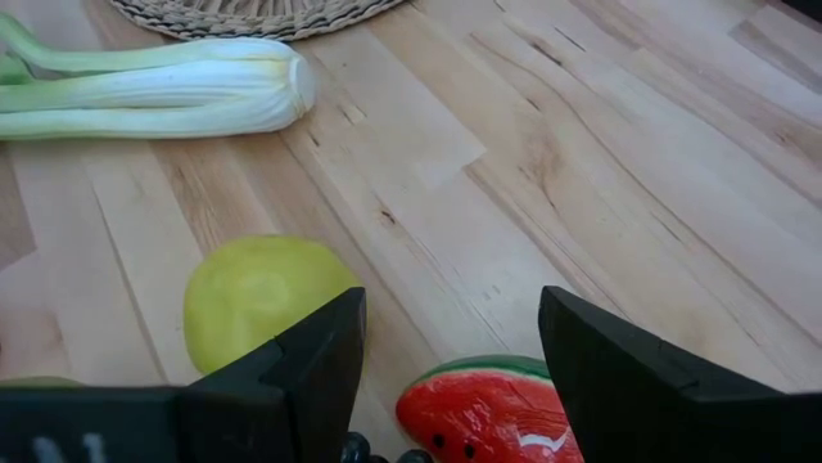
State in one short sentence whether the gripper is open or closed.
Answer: The gripper is open.
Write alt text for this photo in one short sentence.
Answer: A black gripper hovers over a wooden surface with a watermelon slice, a yellow-green round object and a leafy-stalked vegetable.
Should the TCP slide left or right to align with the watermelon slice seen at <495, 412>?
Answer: right
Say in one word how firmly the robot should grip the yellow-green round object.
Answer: Gently
